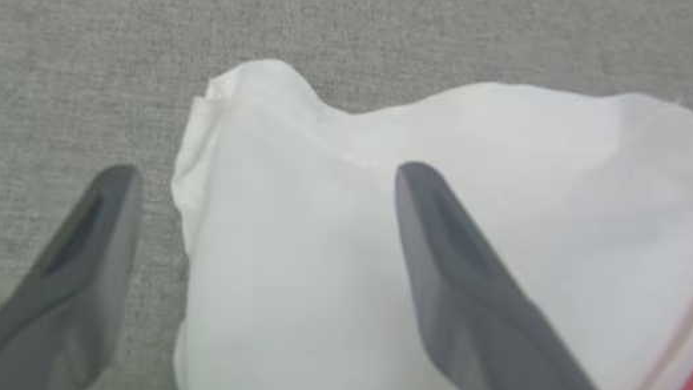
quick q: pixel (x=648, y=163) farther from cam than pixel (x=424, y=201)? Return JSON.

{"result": true}

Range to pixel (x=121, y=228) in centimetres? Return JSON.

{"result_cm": 8.9}

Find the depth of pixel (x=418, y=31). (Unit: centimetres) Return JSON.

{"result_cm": 19.4}

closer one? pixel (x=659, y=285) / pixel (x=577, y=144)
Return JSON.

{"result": "pixel (x=659, y=285)"}

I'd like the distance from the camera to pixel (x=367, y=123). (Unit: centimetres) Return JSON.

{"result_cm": 15.5}

